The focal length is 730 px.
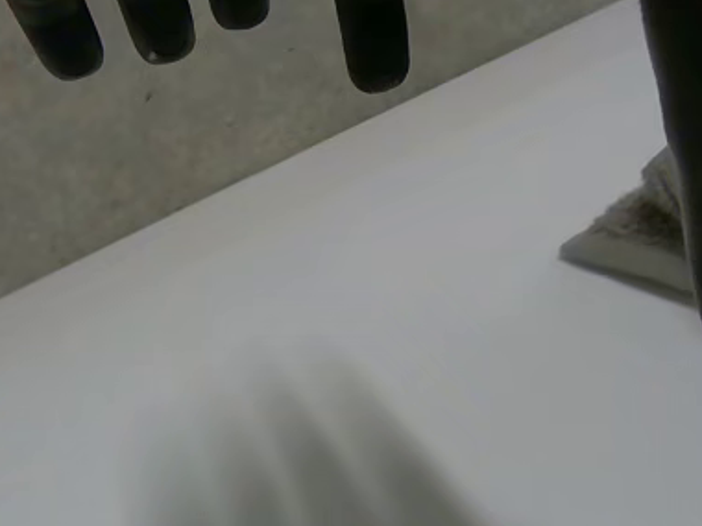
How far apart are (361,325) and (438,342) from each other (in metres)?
0.050

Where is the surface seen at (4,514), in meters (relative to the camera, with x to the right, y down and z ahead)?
(-0.165, 0.120, 0.351)

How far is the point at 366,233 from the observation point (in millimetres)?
482

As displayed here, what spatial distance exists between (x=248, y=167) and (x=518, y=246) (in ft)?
1.051

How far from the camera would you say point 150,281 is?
20.92 inches

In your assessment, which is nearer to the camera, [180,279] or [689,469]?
[689,469]

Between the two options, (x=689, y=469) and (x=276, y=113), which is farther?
(x=276, y=113)

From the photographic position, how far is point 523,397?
0.321 metres

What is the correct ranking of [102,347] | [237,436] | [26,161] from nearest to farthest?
[237,436] < [102,347] < [26,161]

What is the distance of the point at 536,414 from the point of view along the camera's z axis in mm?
311

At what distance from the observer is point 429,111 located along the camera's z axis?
2.088 ft

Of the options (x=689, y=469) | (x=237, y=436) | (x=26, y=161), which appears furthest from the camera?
(x=26, y=161)

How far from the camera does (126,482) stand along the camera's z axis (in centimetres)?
34.6

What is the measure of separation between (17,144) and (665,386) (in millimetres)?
519

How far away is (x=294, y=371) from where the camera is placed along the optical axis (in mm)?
381

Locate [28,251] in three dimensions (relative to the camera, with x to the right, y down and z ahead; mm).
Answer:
(-272, -10, 619)

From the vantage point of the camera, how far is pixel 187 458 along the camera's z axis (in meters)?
0.348

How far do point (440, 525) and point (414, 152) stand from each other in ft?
1.144

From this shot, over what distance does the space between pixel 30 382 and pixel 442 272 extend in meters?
0.264

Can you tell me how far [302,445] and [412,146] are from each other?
0.315m

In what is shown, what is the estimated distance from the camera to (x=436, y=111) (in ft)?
2.072

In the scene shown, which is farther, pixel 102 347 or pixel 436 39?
pixel 436 39

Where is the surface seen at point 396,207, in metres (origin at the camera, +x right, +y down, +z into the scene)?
(0.032, -0.039, 0.502)
